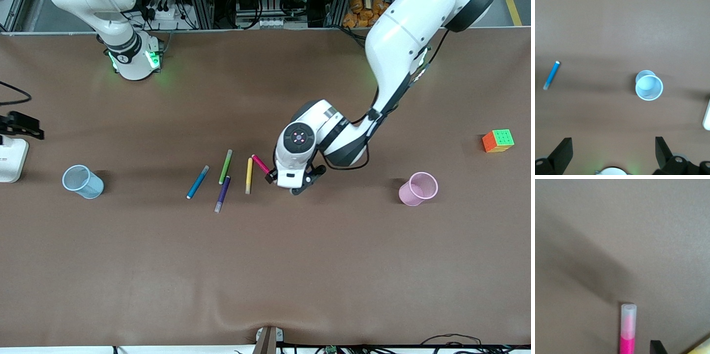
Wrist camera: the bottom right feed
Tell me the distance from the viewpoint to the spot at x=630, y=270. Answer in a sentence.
From where the picture was taken, the spot at x=630, y=270 is about 20 centimeters away.
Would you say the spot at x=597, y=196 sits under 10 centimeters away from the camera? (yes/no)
No.
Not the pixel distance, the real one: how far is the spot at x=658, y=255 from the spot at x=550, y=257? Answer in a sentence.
The spot at x=658, y=255 and the spot at x=550, y=257 are 10 centimeters apart.
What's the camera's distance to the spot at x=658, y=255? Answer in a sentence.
From the lens, the spot at x=658, y=255 is about 20 centimeters away.
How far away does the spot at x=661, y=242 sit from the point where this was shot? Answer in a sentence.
Looking through the camera, the spot at x=661, y=242 is about 19 centimeters away.
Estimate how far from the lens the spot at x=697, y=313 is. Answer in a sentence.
Looking through the camera, the spot at x=697, y=313 is about 21 centimeters away.
